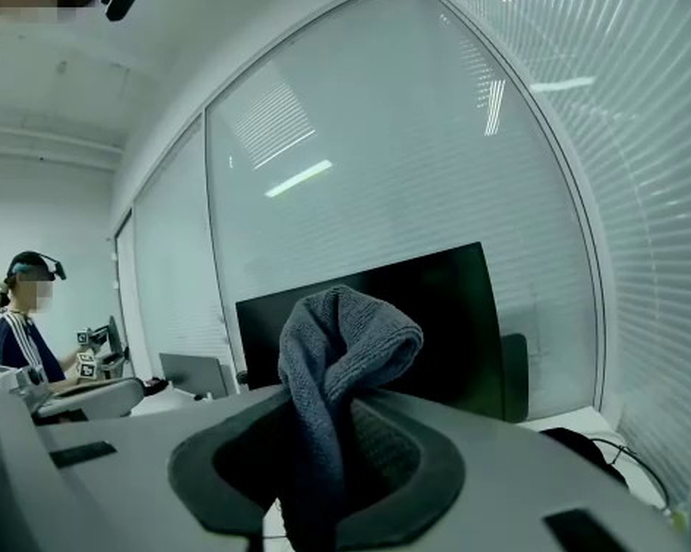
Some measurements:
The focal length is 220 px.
**Question:** Length of the straight line joining the point at x=485, y=397 and the point at x=236, y=204?
(a) 195.3 centimetres (b) 361.4 centimetres (c) 105.6 centimetres
**Answer:** c

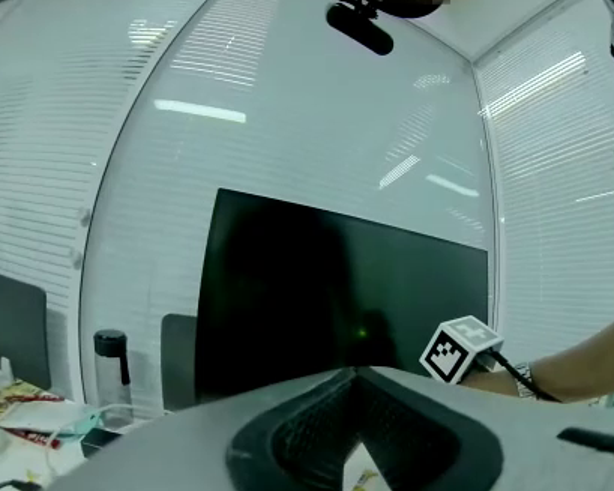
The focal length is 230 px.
**Question:** Length of the straight line joining the point at x=183, y=125 and the point at x=176, y=81?
(a) 7.6 centimetres (b) 15.5 centimetres
**Answer:** b

